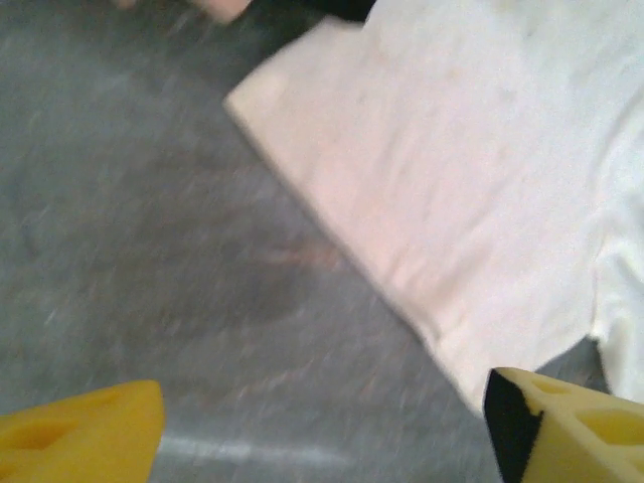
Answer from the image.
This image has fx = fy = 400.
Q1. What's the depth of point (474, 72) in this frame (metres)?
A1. 0.164 metres.

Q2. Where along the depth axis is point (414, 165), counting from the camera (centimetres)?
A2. 16.1 centimetres.

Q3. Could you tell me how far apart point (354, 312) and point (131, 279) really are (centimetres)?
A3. 8.5 centimetres.

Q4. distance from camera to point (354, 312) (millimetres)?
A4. 162 millimetres.

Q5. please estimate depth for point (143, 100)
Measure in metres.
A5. 0.126 metres.

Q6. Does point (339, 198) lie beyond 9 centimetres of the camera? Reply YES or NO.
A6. YES.

